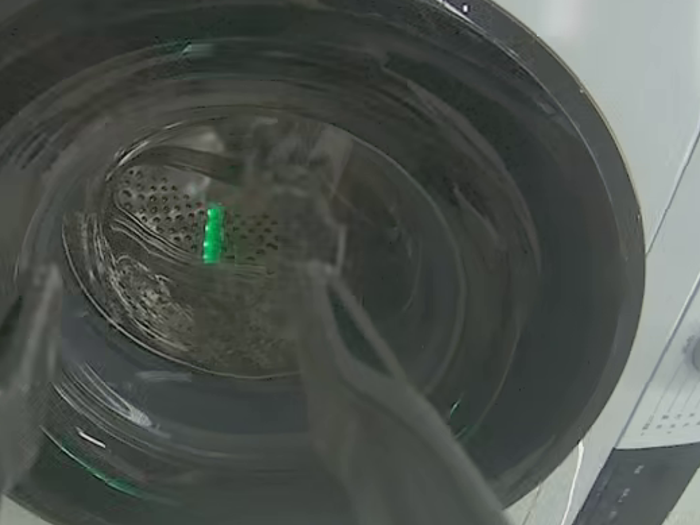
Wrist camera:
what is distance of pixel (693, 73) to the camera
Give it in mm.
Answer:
401
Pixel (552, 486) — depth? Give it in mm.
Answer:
556
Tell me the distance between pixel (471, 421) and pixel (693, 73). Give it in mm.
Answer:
249
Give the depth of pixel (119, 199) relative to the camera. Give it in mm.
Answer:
441
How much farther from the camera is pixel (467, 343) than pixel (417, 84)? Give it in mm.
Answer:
108
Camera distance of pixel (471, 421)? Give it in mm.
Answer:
483
